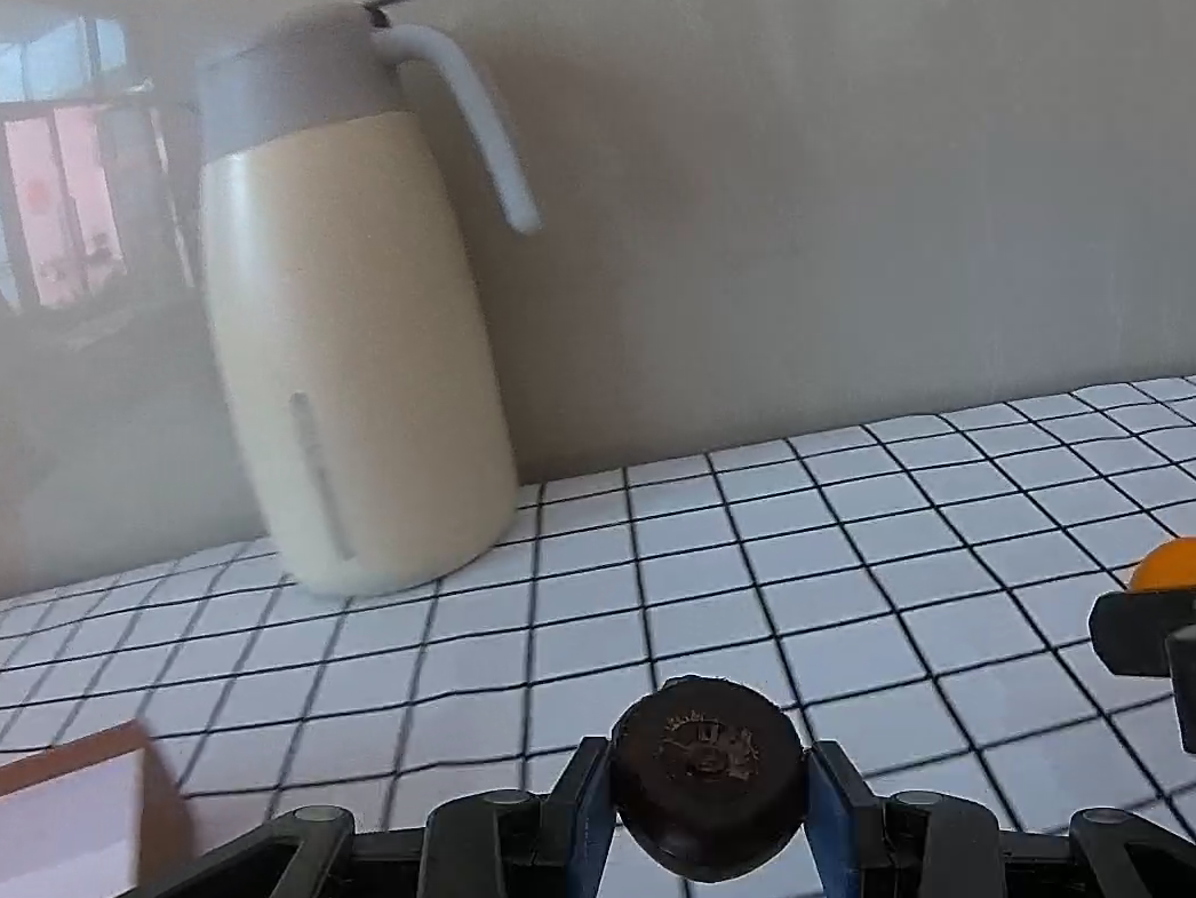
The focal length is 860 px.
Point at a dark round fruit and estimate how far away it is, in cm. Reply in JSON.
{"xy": [709, 779], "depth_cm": 13.8}
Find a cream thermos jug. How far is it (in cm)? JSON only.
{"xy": [347, 320], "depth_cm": 32.9}
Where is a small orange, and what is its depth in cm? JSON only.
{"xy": [1179, 563], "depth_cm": 17.3}
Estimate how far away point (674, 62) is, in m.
0.40
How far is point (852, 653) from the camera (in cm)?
30.6
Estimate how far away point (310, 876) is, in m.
0.08
